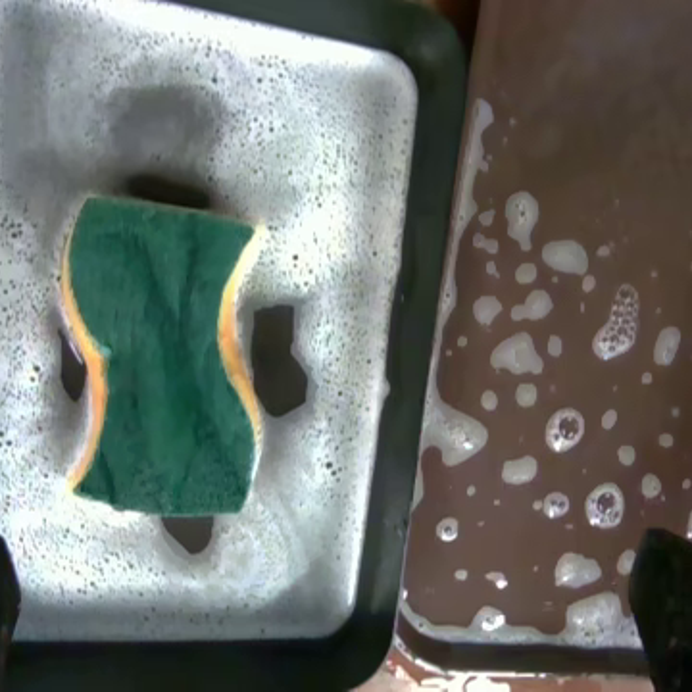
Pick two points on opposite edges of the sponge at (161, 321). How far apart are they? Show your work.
Physical size ≈ 11.4 cm
Edge pixels: (161, 204), (161, 514)
Size in the image = 514 - 204 = 310 px
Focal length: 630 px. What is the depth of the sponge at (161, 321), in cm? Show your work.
Distance = focal length × physical size / size in the image = 630 × 11.4 / 310 = 23.2 cm
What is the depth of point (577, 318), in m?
0.304
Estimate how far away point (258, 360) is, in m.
0.263
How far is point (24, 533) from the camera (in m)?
0.245
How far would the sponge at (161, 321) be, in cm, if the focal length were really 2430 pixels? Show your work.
Distance = focal length × physical size / size in the image = 2430 × 11.4 / 310 = 89.4 cm
